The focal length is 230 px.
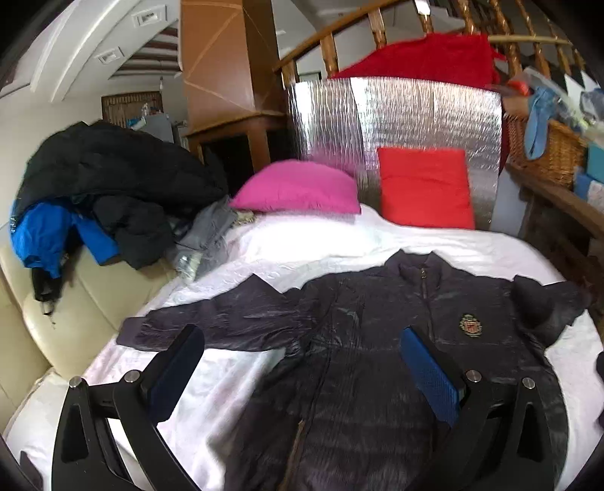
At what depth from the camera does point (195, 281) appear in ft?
1.95

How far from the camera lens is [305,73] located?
321.0 centimetres

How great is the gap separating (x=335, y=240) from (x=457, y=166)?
638mm

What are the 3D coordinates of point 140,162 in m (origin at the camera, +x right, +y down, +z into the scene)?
(-0.439, -0.263, 0.481)

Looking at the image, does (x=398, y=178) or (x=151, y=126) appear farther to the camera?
(x=151, y=126)

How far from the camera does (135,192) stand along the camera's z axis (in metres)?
0.46

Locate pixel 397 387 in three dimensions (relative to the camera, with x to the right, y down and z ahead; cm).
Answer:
(13.0, 17.2, 25.9)

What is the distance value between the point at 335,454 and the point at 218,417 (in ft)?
0.55

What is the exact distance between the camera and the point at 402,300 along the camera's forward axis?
401 mm

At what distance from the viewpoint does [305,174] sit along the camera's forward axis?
67.5 cm

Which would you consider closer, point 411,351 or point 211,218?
point 411,351

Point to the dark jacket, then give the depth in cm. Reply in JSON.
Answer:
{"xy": [377, 340], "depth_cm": 33.9}

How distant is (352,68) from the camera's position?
2.359ft

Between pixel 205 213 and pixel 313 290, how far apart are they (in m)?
0.43

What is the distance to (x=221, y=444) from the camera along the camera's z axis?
0.711 ft

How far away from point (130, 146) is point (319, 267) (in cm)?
63.7

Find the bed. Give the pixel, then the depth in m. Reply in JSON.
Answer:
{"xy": [309, 241], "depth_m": 0.649}

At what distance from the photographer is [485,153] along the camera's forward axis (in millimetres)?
681

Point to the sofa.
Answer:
[87,302]

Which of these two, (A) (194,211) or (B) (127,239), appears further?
(A) (194,211)
